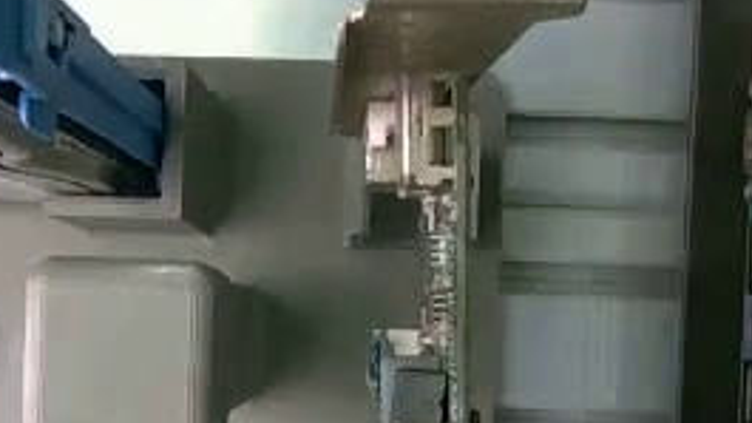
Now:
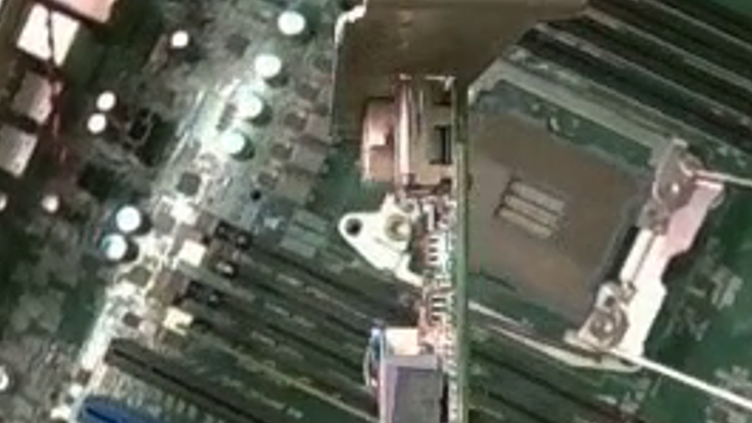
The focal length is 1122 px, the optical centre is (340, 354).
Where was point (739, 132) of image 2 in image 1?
out of view
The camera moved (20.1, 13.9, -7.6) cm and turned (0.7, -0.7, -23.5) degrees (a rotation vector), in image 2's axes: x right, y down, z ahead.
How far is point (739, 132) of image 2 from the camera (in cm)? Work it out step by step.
In image 1: out of view, so can't triangulate
Estimated depth ~ 33.9 cm
